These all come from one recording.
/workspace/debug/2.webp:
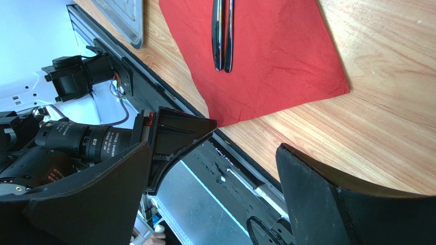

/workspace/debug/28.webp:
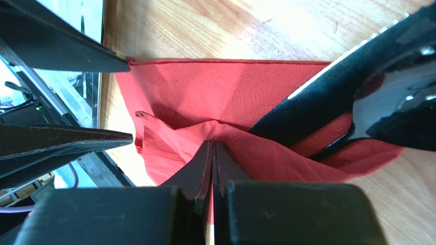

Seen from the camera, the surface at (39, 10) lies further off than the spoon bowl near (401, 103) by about 4.6 centimetres.
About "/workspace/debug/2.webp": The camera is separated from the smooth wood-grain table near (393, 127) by 17.2 centimetres.
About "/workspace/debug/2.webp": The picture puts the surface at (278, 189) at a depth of 30.3 centimetres.
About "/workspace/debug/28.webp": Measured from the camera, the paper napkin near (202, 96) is 13.8 centimetres away.
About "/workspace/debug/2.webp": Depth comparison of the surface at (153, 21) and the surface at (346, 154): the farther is the surface at (153, 21).
